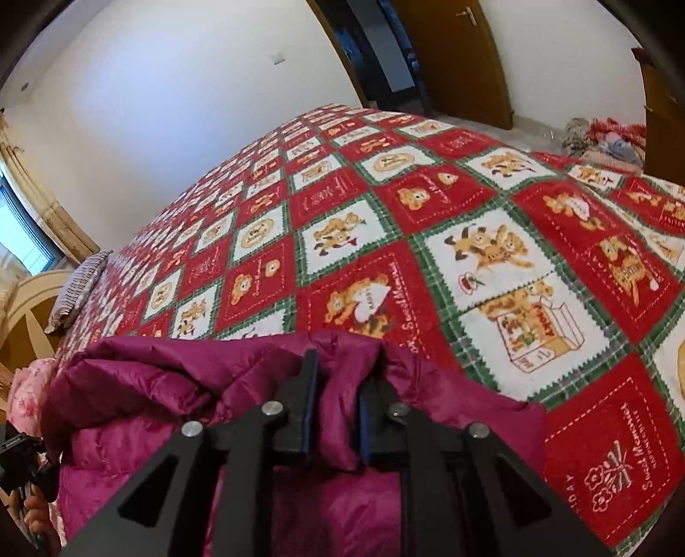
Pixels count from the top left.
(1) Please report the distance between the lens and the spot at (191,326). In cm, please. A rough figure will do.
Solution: ~26 centimetres
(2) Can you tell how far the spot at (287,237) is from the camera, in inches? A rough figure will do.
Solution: ~11 inches
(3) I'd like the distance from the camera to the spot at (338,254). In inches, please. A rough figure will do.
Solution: ~9 inches
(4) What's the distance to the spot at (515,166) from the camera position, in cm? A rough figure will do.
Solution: ~19 centimetres
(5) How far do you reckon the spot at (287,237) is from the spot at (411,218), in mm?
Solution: ~135 millimetres
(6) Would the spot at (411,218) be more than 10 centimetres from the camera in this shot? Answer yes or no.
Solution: yes
